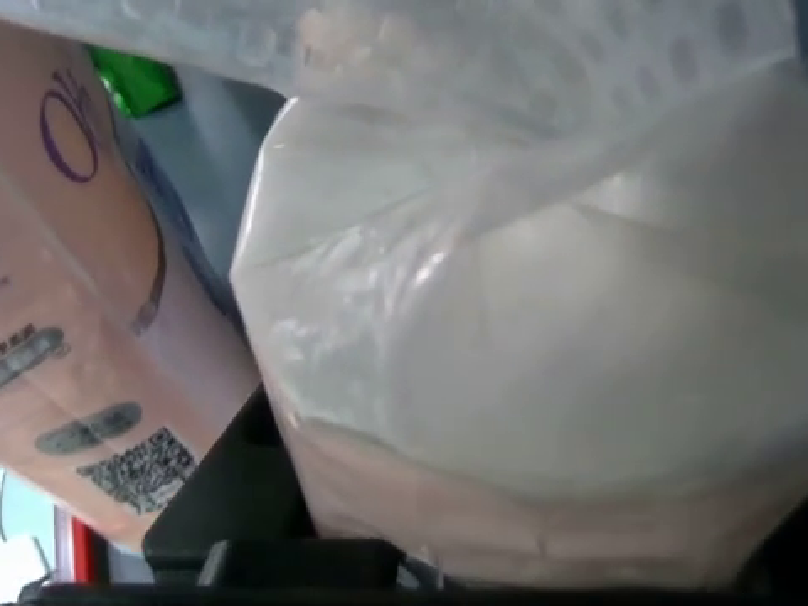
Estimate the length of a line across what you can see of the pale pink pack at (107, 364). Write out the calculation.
Real size ≈ 14.8 cm
Opposite edges: (107, 101), (107, 536)
Size in pixels = 536 − 101 = 435 px
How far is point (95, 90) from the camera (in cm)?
15.6
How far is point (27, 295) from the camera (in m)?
0.128
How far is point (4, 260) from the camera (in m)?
0.122
